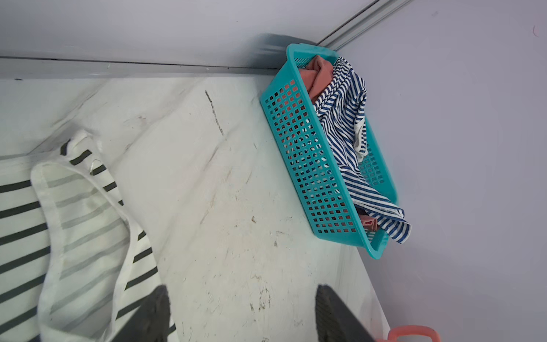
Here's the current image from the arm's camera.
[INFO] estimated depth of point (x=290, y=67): 37.9 cm
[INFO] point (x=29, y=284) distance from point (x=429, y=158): 64.8 cm
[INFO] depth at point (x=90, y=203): 21.3 cm
